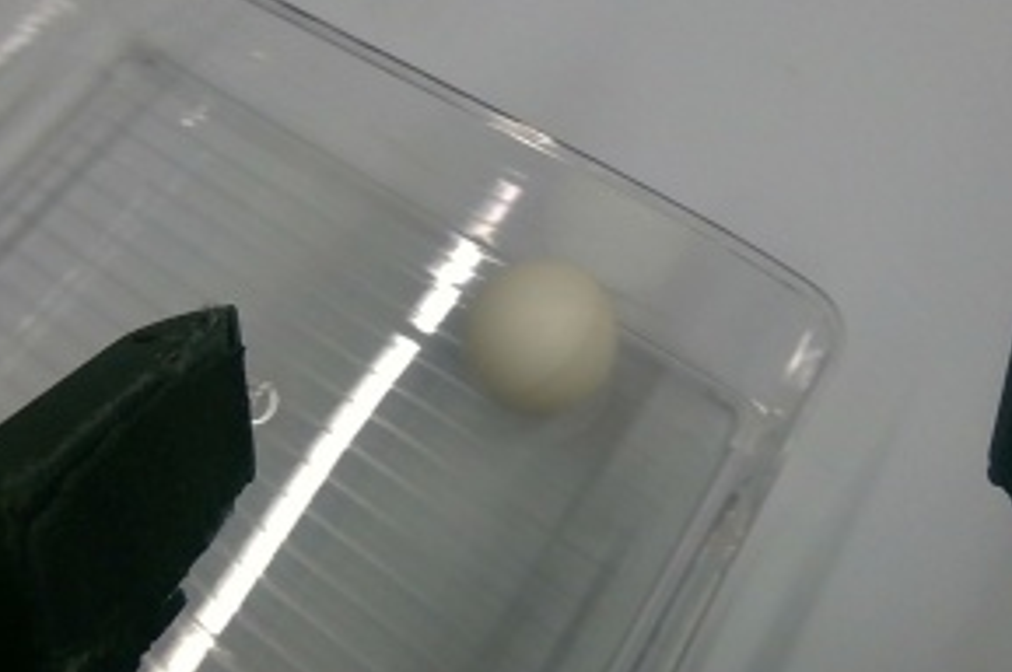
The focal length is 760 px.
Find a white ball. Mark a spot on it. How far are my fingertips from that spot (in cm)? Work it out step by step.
Where the fingertips would meet: pixel (618, 334), depth ≈ 11.4 cm
White ball: pixel (541, 337), depth ≈ 18.7 cm
Ahead = object depth − fingertip depth = 18.7 − 11.4 = 7.3 cm
Right of the fingertips ≈ -1.3 cm
Down from the fingertips ≈ 0.6 cm
Total distance = √(ahead² + right² + down²) = √(7.3² + (-1.3)² + 0.6²) = 7.4 cm
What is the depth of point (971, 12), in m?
0.267
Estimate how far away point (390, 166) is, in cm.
25.6
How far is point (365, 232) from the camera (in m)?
0.246
